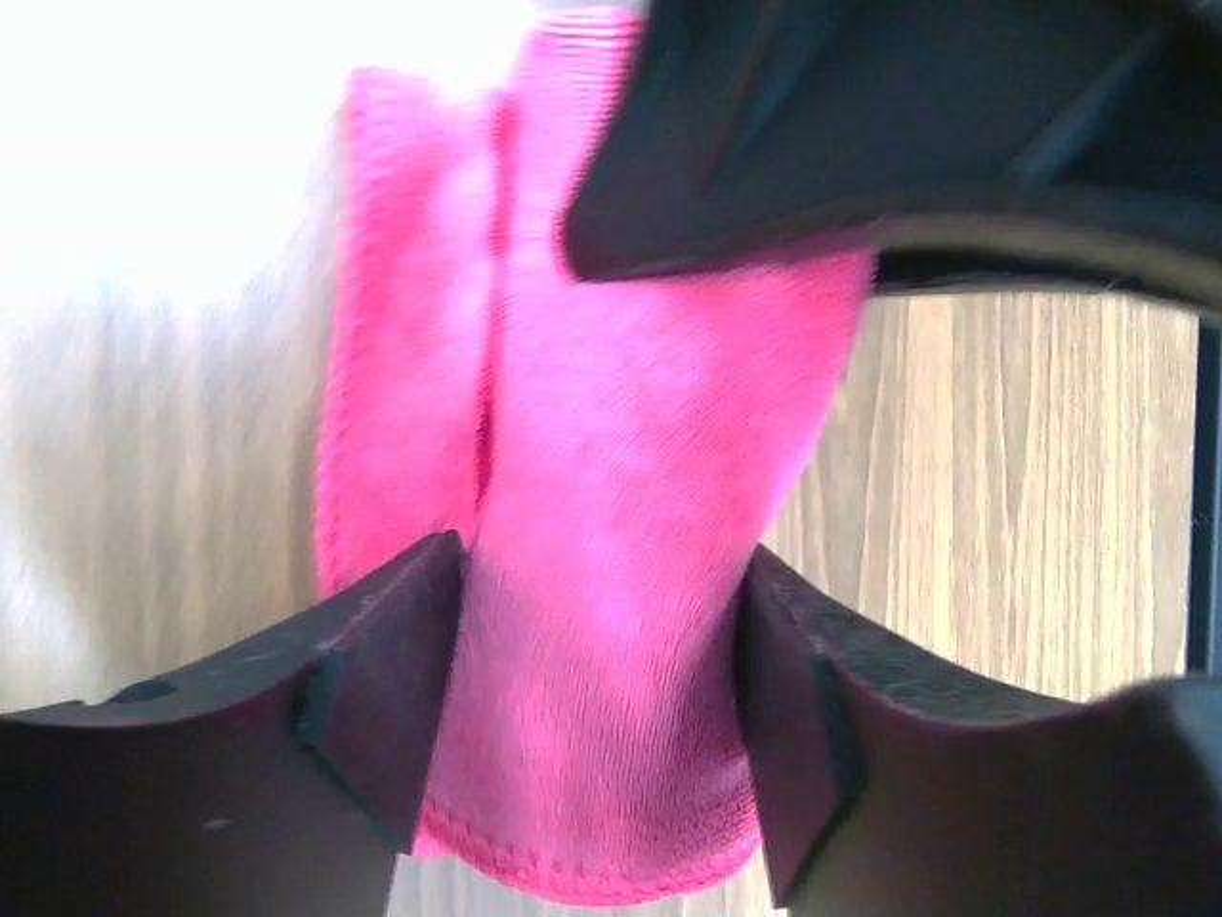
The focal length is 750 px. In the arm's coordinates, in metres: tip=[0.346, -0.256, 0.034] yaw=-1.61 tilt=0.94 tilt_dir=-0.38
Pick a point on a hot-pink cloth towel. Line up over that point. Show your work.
Hot-pink cloth towel: pixel (613, 438)
Where the gripper would land: (587, 550)
Gap right in the picture: about -0.006 m, ignoring height (the point only appears right of the landing spot because of the viewpoint)
Gap up in the picture: about 0.022 m
Picture right, in the arm's axes = (cos(yaw), sin(yaw)) = (cos(-1.61), sin(-1.61)) = (-0.039, -0.999)
Picture up, in the arm's axes = (-sin(yaw), cos(yaw)) = (0.999, -0.039)
Move = gap right * picture right + gap up * picture up = -0.006 * (-0.039, -0.999) + 0.022 * (0.999, -0.039) = (0.022, 0.005) m
New position = tip + move = (0.346, -0.256) + (0.022, 0.005) = (0.368, -0.251) m
Length of the move = sqrt(0.022^2 + 0.005^2) = 0.023 m
Lined up before moving (within 0.02 m)? 0.023 >= 0.02, so no
